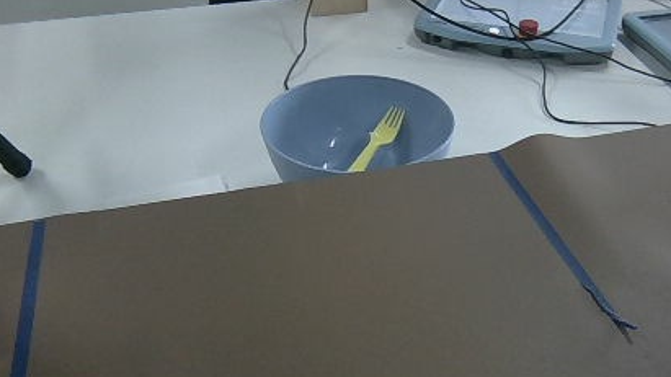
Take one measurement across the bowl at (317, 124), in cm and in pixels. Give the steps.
Physical span ≈ 19.6 cm
Opposite edges: (261, 135), (451, 111)
Span in pixels = sqrt((451 - 261)^2 + (135 - 111)^2) = 192 px
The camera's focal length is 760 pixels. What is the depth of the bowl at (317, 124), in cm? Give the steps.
Distance = focal length * physical span / span in pixels = 760 * 19.6 / 192 = 77.6 cm
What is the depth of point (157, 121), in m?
0.946
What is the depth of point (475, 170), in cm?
68.9
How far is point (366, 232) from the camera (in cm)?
61.6
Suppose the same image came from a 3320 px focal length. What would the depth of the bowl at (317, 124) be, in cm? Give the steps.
Distance = focal length * physical span / span in pixels = 3320 * 19.6 / 192 = 338.9 cm
